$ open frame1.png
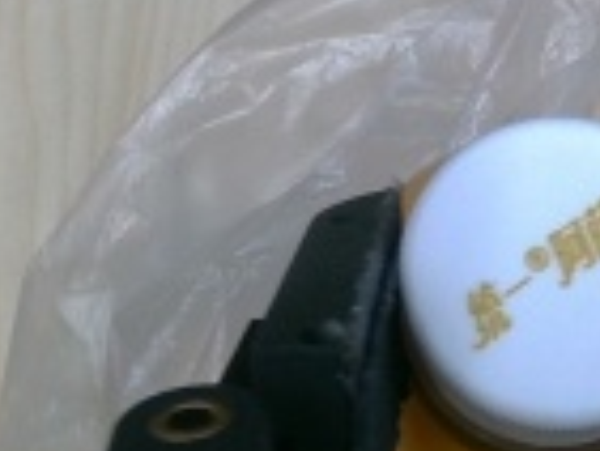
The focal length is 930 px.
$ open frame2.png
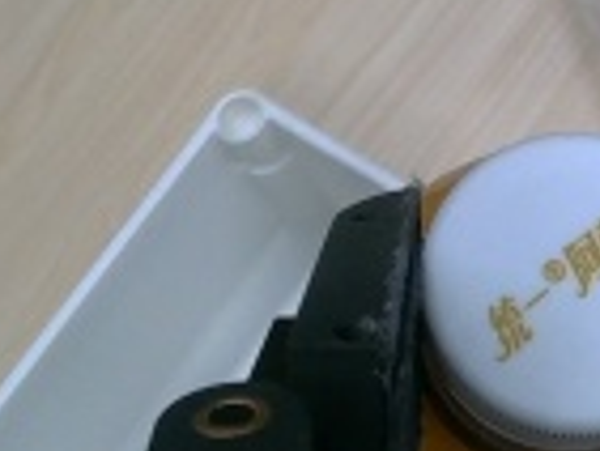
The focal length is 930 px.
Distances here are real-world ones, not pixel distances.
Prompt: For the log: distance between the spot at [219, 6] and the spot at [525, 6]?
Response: Straight line: 14.0 centimetres.

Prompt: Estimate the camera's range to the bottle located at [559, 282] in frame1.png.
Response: Roughly 8.5 centimetres from the viewpoint.

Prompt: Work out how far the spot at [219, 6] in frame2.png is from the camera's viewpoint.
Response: That's 43.4 centimetres.

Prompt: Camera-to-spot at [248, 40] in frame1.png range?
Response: That's 21.6 centimetres.

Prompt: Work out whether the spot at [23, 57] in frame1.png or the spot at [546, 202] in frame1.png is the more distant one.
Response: I'd go with the spot at [23, 57] in frame1.png.

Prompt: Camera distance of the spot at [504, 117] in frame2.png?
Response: Maybe 37.7 centimetres.

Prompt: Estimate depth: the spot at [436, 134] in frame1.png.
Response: I'd say 21.0 centimetres.

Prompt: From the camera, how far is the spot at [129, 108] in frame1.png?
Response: I'd estimate 28.5 centimetres.

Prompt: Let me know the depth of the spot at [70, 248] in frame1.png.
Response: That's 21.2 centimetres.

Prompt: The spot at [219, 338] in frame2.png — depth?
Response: Around 38.1 centimetres.

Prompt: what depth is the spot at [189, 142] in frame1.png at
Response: Depth: 21.0 centimetres.

